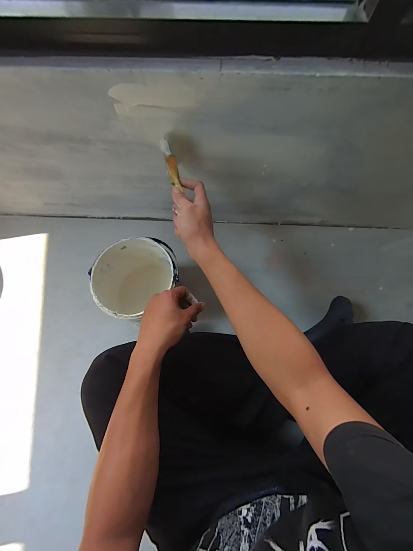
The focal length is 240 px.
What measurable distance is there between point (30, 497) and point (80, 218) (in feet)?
2.308

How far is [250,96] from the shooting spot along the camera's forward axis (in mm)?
398

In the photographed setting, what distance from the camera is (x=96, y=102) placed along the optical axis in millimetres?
420

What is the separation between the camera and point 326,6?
0.372 m

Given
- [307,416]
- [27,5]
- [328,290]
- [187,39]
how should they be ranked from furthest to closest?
[328,290] → [187,39] → [27,5] → [307,416]

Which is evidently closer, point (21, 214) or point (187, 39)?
point (187, 39)

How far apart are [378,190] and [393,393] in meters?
0.537

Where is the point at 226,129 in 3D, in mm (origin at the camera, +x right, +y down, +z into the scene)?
(39, -280, 459)

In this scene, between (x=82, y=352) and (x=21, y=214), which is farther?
(x=21, y=214)

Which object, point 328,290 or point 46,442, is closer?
point 46,442

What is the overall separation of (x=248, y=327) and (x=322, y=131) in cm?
39.8

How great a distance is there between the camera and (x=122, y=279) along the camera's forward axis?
63.6 cm

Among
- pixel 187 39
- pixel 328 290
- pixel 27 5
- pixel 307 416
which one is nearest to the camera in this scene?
pixel 307 416

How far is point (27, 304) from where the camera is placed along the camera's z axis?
76.5cm

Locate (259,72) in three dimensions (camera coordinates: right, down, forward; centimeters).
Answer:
(8.3, -31.3, 36.9)

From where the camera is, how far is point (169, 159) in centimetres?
44.1

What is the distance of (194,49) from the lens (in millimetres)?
553

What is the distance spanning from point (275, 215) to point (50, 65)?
1.928 ft

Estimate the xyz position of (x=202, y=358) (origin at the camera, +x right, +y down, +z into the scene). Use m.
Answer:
(-0.009, 0.201, 0.578)

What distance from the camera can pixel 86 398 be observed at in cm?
40.0

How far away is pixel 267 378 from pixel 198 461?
296mm

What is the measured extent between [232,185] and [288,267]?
0.970 ft

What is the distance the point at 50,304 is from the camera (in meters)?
0.667
